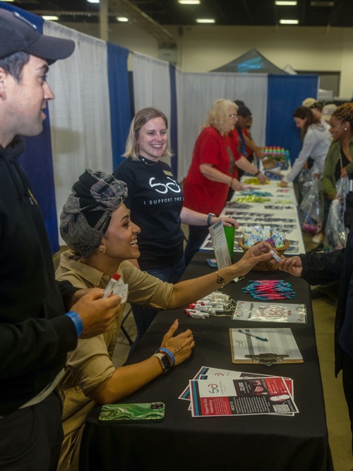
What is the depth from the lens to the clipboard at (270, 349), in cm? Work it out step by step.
Edges: (231, 348), (298, 347)
Actual size across the view ≈ 23.7 cm
Apparent size = √((298 − 231)² + (348 − 347)²) = 67 px
Focal length ≈ 470 px
Distance = focal length × actual size ÷ apparent size = 470 × 23.7 ÷ 67 = 166.3 cm
